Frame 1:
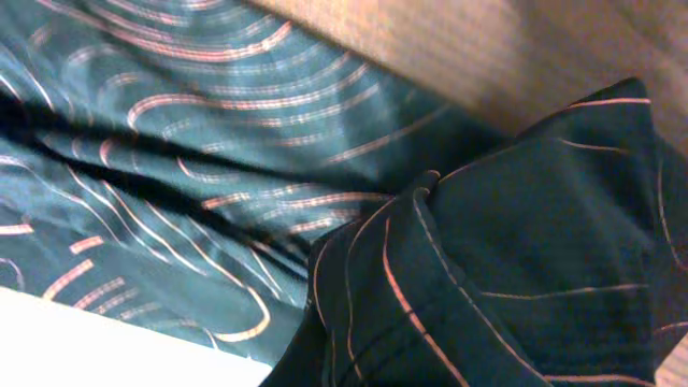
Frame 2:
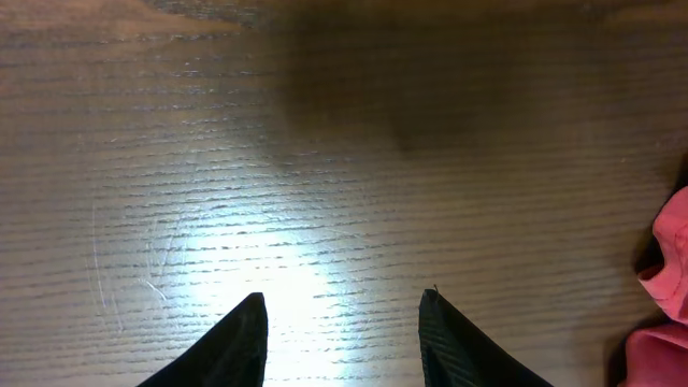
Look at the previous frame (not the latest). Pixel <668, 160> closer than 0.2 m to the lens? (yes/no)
Yes.
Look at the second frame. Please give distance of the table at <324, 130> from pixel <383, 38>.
The distance is about 0.040 m.
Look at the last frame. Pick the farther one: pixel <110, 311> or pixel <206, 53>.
I'd go with pixel <110, 311>.
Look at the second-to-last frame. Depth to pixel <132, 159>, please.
It's about 0.143 m away.
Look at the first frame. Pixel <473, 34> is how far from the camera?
The camera is 0.128 m from pixel <473, 34>.
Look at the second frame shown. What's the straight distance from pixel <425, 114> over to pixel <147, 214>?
Approximately 0.115 m.
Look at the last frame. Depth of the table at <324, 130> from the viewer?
Close to 0.134 m.
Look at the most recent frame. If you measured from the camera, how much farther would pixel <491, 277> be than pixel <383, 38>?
Around 0.032 m deeper.
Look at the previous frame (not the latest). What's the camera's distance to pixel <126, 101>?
0.138 m from the camera.
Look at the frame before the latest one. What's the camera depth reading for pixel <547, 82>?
Depth: 0.130 m.
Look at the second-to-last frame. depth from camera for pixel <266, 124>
About 0.140 m.
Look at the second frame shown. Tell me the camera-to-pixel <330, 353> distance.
It's about 0.161 m away.
